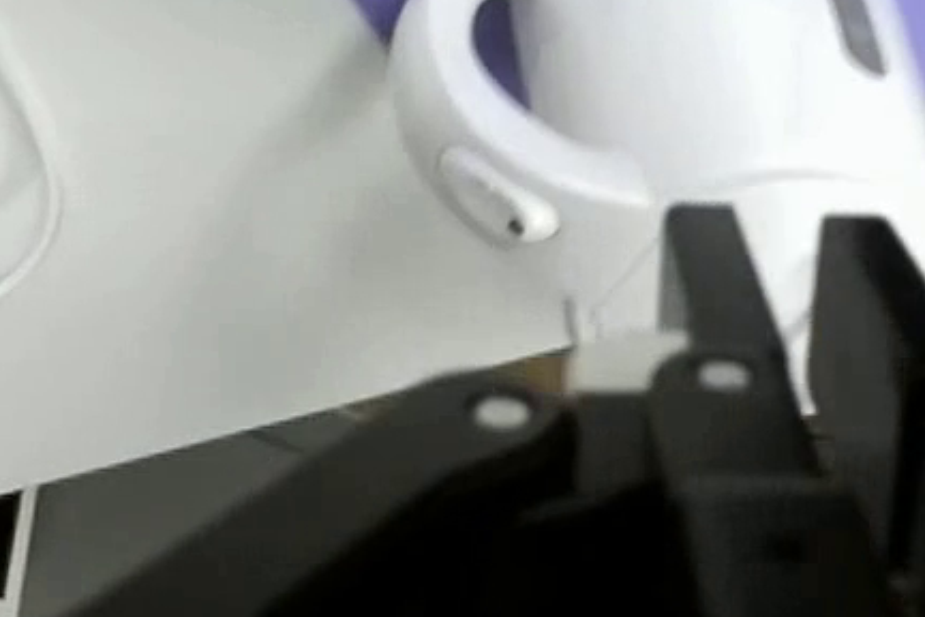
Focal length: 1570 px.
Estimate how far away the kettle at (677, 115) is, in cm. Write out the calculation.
Actual span ≈ 14.9 cm
Endpoints: (441, 196), (905, 39)
Span in pixels = sqrt((905 - 441)^2 + (196 - 39)^2) = 490 px
Depth = focal length * actual span / span in pixels = 1570 * 14.9 / 490 = 47.7 cm
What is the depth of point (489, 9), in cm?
56.5
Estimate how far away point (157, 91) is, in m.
0.624
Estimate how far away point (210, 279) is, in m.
0.705
